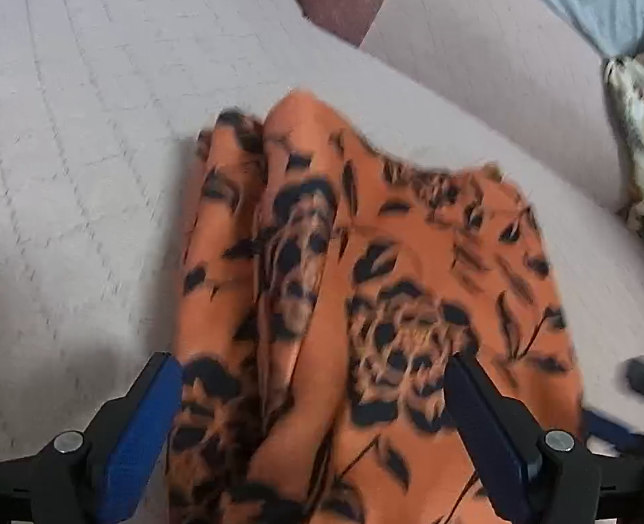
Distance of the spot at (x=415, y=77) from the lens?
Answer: around 0.495 m
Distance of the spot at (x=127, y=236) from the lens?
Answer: around 0.164 m
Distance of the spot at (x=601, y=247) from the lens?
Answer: around 0.513 m
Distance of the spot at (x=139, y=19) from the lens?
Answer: around 0.259 m
